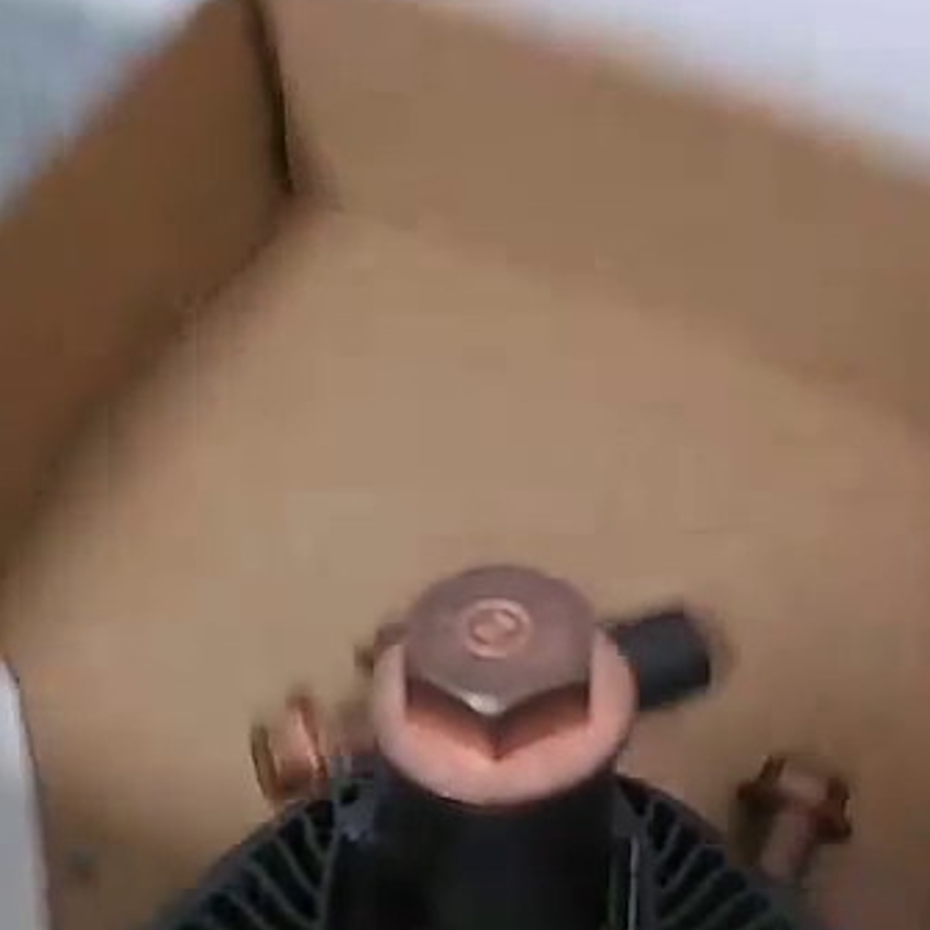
> Which is nearer to us in this shot, the cardboard box or the bolt at column 499, row 640?
The bolt
> the bolt at column 499, row 640 broader than 0.04 m
Return a boolean.
False
